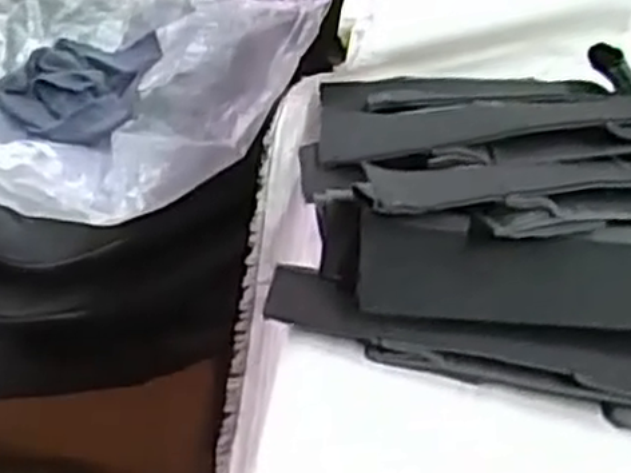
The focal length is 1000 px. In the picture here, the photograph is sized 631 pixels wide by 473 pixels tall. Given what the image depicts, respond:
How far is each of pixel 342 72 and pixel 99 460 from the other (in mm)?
669

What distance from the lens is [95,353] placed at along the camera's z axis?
0.87 metres

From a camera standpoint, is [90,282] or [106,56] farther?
[106,56]

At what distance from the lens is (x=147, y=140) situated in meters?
0.94

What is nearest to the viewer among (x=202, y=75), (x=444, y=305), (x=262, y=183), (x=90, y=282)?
(x=444, y=305)

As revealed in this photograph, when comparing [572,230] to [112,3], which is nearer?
[572,230]

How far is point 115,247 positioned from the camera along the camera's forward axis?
859 mm

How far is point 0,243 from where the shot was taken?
0.83 metres

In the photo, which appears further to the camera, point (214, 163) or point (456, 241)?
point (214, 163)

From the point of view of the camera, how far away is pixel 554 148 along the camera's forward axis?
47.3 cm

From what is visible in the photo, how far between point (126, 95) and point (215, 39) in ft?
0.34

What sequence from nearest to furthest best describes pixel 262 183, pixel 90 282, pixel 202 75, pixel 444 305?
pixel 444 305 < pixel 262 183 < pixel 90 282 < pixel 202 75

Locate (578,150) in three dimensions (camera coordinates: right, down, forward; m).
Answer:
(0.121, -0.040, 0.472)

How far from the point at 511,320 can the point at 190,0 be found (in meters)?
0.72

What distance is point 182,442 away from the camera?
107.7 cm

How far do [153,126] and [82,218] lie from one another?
17.5 cm

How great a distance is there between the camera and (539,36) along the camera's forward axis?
644 mm

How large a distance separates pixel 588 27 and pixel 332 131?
24.6 centimetres

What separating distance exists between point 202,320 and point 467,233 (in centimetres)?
49.4

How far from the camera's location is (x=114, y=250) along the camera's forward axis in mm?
858

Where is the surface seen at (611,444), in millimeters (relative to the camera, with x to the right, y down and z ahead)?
(121, 85, 425)

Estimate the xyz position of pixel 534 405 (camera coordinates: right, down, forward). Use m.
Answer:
(0.091, 0.071, 0.432)

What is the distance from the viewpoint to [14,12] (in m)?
1.01
